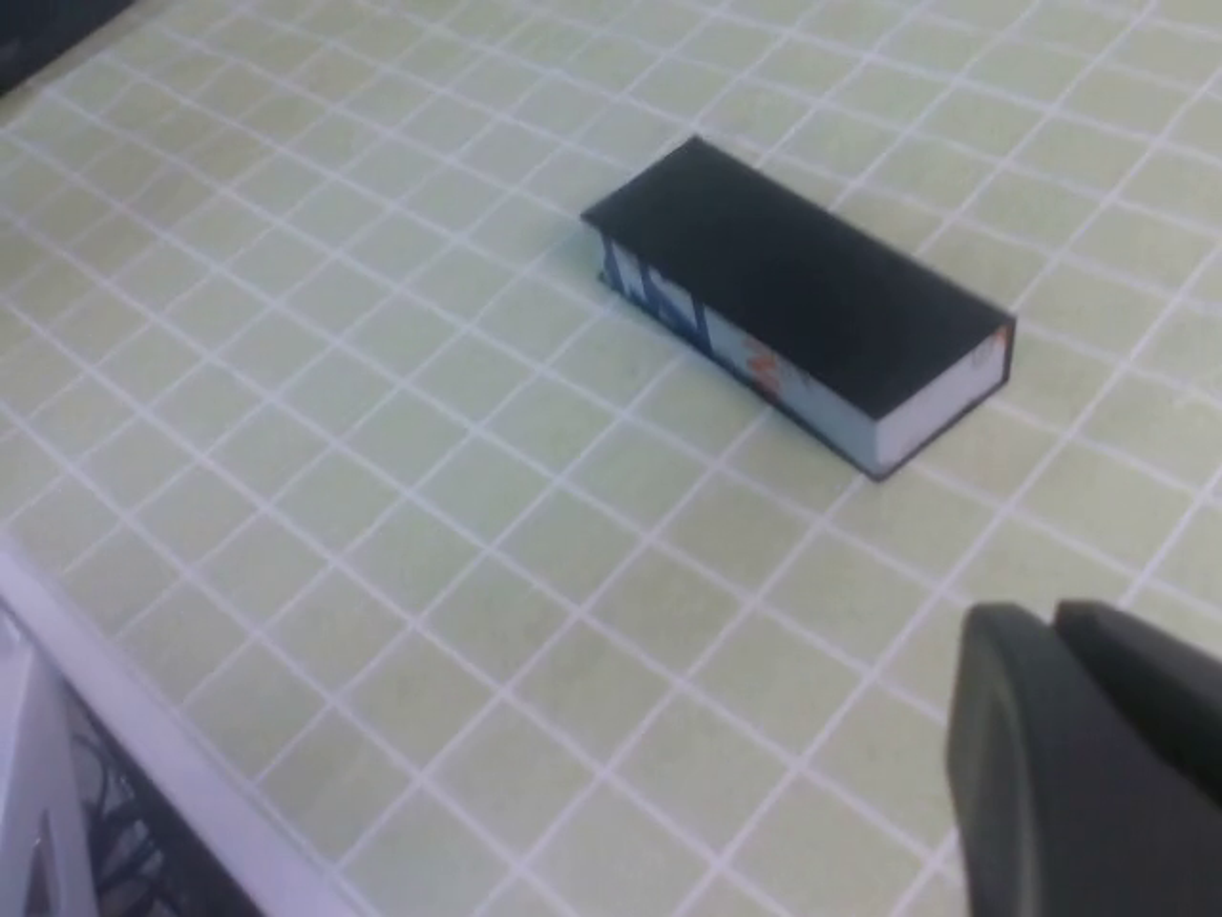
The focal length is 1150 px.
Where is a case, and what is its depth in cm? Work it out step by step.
Pixel: (804, 298)
Edge pixels: (736, 377), (847, 224)
Apparent size = sqrt((847 - 736)**2 + (377 - 224)**2) = 189 px
True size ~ 7.4 cm
Depth = focal length * true size / apparent size = 1150 * 7.4 / 189 = 45.0 cm
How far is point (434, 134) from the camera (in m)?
0.609
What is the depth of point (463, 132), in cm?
60.4
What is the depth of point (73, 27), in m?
0.712
